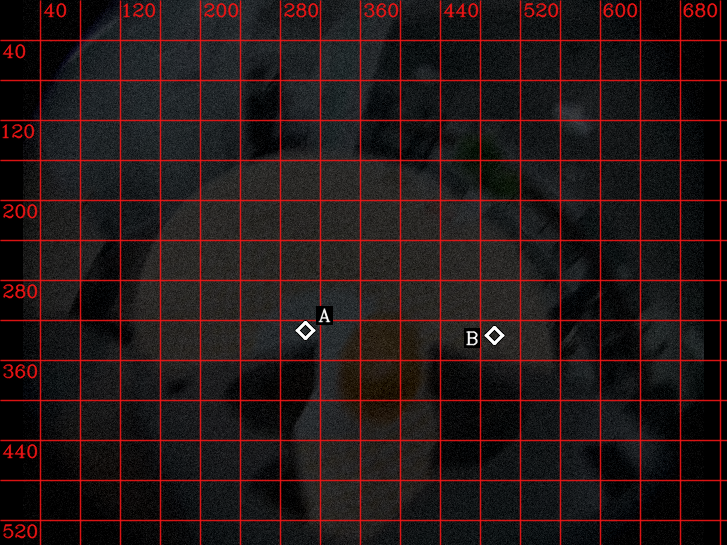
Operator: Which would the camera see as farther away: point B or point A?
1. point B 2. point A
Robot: 1
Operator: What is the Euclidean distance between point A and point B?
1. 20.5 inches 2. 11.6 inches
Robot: 2
